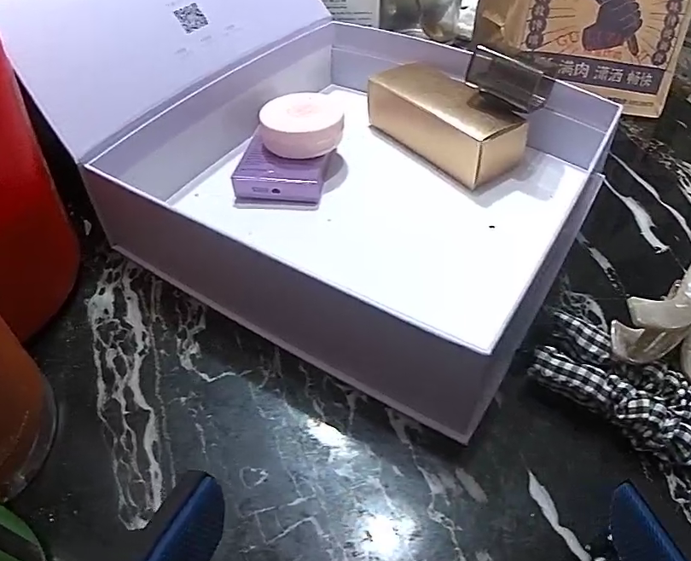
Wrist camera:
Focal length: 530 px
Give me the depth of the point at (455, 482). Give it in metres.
The depth is 0.188 metres.

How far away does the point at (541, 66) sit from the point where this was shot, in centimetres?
Somewhere near 27.1 centimetres.

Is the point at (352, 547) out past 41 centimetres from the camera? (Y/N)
N

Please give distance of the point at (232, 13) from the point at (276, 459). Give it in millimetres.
They're about 275 millimetres apart.

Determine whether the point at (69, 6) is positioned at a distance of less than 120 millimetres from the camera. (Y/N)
N

